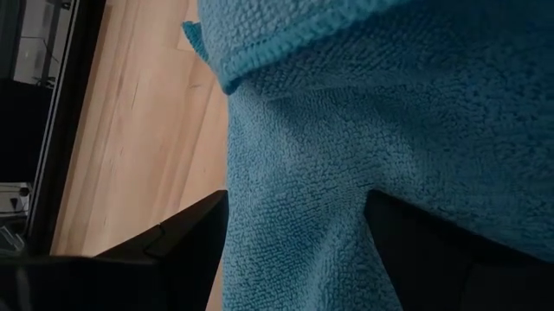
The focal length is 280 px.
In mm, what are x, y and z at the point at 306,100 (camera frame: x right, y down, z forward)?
(11, -23, 114)

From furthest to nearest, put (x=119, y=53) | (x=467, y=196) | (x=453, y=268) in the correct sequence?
(x=119, y=53) → (x=467, y=196) → (x=453, y=268)

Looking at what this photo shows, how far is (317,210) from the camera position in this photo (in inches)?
4.51

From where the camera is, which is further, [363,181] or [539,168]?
[363,181]

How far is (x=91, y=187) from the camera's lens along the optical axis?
241 mm

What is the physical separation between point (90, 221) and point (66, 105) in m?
0.114

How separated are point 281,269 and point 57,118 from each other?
10.42 inches

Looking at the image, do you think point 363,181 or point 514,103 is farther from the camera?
point 363,181

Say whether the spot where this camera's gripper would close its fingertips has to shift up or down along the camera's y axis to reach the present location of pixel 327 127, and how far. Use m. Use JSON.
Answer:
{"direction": "up", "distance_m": 0.031}

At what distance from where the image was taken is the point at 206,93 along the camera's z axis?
169mm

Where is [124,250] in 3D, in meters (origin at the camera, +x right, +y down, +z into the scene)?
(-0.034, 0.021, 0.061)

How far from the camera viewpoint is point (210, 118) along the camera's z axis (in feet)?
0.544

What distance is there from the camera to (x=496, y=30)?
7.6 centimetres

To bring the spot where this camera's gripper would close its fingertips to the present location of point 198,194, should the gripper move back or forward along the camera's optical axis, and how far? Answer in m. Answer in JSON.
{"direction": "forward", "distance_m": 0.058}

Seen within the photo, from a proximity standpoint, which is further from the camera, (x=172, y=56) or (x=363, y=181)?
(x=172, y=56)

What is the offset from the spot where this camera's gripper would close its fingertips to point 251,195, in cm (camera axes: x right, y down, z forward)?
(-2.3, -0.1, 2.2)

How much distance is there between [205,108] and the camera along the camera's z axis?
16.9 centimetres

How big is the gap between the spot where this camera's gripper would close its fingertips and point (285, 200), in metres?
0.014

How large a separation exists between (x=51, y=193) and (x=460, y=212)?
34.3 cm

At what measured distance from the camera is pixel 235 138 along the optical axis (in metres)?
0.141

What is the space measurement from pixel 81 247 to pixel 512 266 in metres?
0.298

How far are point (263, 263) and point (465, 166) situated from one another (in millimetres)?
89

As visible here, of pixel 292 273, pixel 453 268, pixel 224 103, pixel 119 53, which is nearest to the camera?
pixel 453 268

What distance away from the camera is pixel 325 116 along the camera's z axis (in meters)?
0.110

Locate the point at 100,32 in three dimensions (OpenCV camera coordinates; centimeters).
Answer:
(-15.9, -11.2, 24.8)

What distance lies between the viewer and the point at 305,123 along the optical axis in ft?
0.379

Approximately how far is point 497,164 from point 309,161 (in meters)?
0.061
